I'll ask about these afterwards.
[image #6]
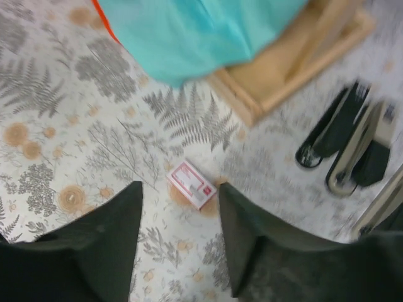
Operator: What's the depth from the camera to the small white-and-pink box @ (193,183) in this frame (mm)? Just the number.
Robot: 394
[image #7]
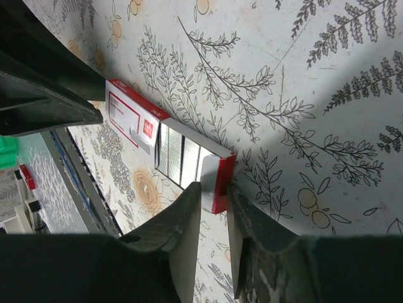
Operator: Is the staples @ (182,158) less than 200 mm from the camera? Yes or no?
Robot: Yes.
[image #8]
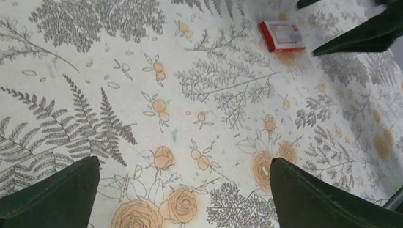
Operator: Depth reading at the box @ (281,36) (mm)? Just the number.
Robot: 391
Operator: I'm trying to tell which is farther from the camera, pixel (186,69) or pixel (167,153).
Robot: pixel (186,69)
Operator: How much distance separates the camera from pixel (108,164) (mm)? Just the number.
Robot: 217
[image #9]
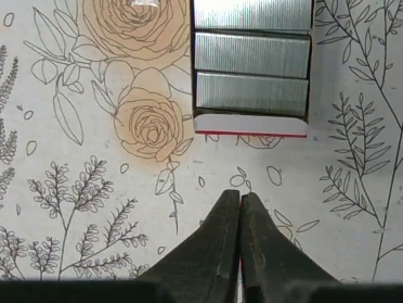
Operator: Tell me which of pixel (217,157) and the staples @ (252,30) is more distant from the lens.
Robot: pixel (217,157)
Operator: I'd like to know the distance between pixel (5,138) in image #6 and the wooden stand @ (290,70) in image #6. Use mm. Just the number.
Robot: 461
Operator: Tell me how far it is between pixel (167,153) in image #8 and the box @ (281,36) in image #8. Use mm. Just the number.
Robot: 227
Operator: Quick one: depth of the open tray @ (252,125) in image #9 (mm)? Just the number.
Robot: 154
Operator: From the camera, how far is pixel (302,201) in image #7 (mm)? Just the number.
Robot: 118
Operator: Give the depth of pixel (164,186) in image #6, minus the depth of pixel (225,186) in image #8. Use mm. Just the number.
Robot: 131
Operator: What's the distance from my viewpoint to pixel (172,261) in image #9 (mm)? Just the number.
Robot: 89
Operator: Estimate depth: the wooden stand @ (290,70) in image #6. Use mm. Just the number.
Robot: 417
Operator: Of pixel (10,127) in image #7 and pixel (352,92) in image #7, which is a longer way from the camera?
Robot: pixel (10,127) in image #7
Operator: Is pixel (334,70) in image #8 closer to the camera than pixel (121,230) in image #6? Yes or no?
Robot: No.
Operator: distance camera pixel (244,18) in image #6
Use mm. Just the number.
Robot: 404
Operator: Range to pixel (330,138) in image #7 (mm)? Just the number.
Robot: 101
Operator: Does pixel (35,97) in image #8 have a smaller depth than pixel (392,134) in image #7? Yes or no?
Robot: No.
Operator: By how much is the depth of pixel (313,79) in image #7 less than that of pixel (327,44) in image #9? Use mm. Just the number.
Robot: 51
